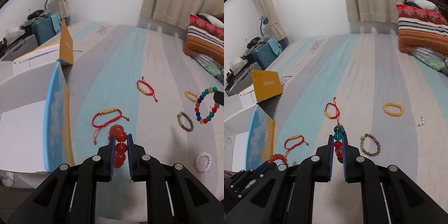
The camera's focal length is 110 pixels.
<question>the camera and the point at (151, 105) more than 23 inches apart? (yes/no)</question>
<answer>no</answer>
<question>How much greater is the camera distance to the point at (208, 122) than to the point at (53, 95)? Tell me briefly.</question>
<answer>About 3.8 inches.</answer>
<question>Ranking the point at (110, 198) and the point at (169, 139) by distance from the camera, which comes out farther? Tell me briefly.</question>
<answer>Looks like the point at (169, 139).</answer>
<question>Which would the camera see as farther away: the point at (195, 171) or the point at (121, 135)? Tell me briefly.</question>
<answer>It's the point at (195, 171).</answer>
